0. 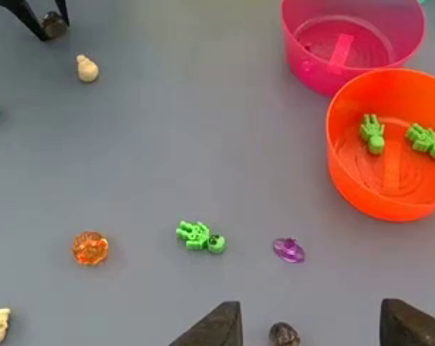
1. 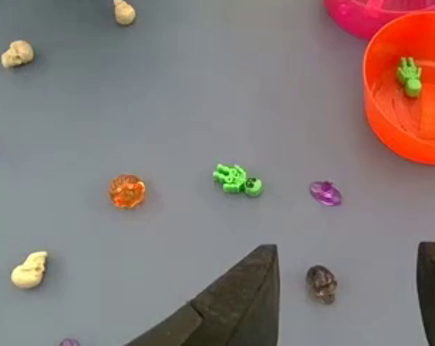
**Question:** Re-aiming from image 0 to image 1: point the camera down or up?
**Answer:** down

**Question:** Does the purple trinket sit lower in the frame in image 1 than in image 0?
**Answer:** no

